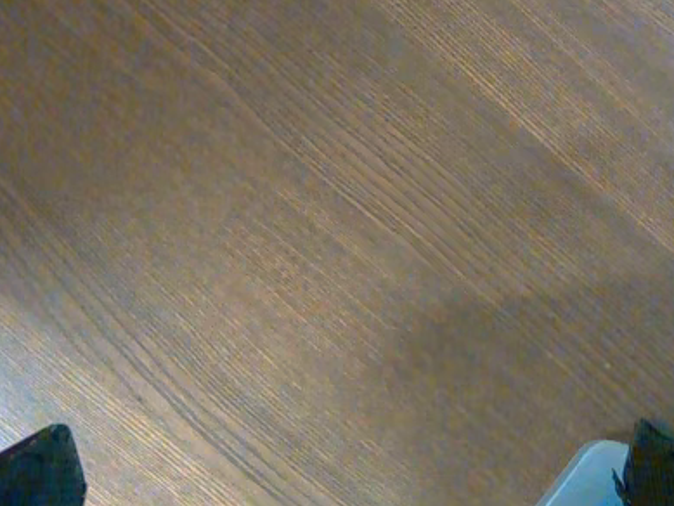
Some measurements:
Q1. How far does the point at x=534, y=245 lie from the point of view of this shot? [centimetres] Answer in JSON.
A1. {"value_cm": 34.6}

Q2. How far does the point at x=35, y=116 lie from the point of view of this shot? [centimetres] Answer in JSON.
A2. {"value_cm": 34.3}

Q3. How far does the point at x=321, y=259 lie from the point of view of this shot? [centimetres] Answer in JSON.
A3. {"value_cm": 34.1}

Q4. How far does the point at x=172, y=477 lie from the point of view of this shot? [centimetres] Answer in JSON.
A4. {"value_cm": 32.8}

Q5. How far does the point at x=662, y=415 lie from the point of view of this shot? [centimetres] Answer in JSON.
A5. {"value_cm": 33.9}

Q6. How far does the point at x=444, y=116 lie from the point of view of this shot? [centimetres] Answer in JSON.
A6. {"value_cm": 35.1}

Q7. camera to the point at x=229, y=397 distance pls
[centimetres] Answer in JSON.
A7. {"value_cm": 33.3}

Q8. Could you work out the distance between the point at x=534, y=245 and the point at x=662, y=415? [centimetres] Answer in JSON.
A8. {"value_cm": 13.2}

